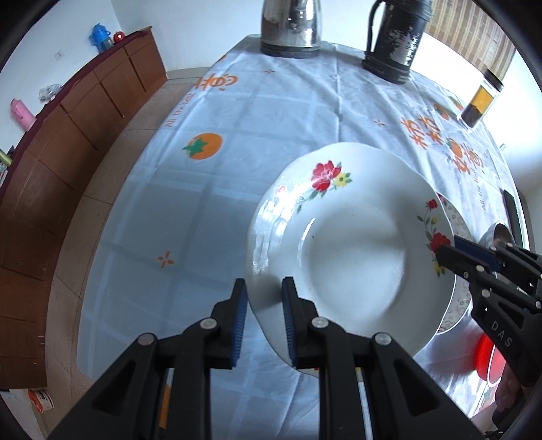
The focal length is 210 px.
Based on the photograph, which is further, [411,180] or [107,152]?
[107,152]

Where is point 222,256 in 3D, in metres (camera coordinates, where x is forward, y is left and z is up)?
(0.214, 0.045, -0.026)

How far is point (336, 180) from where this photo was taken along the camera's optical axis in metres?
0.15

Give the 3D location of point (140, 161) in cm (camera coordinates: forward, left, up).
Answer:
(26.6, 19.3, 10.8)

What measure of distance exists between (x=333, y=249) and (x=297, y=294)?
0.06 m

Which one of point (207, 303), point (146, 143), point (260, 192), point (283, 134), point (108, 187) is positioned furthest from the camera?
point (146, 143)

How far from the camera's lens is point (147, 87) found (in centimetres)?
149.6

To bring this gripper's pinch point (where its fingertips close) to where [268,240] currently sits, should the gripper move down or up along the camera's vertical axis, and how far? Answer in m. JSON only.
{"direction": "up", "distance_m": 0.029}

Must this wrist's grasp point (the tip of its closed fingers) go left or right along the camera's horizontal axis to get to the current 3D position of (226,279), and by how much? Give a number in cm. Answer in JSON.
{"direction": "left", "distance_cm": 3.9}

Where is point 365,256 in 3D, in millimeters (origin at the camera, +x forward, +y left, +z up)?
(150, -79, -20)

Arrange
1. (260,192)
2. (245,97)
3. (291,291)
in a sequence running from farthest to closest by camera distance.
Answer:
(245,97)
(260,192)
(291,291)

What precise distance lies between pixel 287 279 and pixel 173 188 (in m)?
0.20

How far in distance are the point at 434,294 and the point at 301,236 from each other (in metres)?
0.13

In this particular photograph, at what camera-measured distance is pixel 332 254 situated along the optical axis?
0.493 ft

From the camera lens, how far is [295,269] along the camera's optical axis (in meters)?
0.14

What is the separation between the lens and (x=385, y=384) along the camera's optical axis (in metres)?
0.04

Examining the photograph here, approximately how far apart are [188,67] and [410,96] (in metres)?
2.24

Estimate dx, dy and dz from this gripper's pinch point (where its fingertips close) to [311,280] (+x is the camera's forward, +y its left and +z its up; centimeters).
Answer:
(1.5, -3.4, -0.1)

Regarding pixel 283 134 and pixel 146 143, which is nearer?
pixel 283 134

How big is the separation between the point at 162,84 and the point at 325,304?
2599 millimetres

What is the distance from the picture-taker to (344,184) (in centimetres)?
15.1

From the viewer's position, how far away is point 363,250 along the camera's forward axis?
0.15 meters

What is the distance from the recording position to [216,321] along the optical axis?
7.7 cm

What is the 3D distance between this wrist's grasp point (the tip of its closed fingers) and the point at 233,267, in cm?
8.6

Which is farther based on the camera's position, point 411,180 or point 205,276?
point 205,276

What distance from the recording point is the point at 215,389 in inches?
6.51

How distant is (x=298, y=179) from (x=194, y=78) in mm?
2353
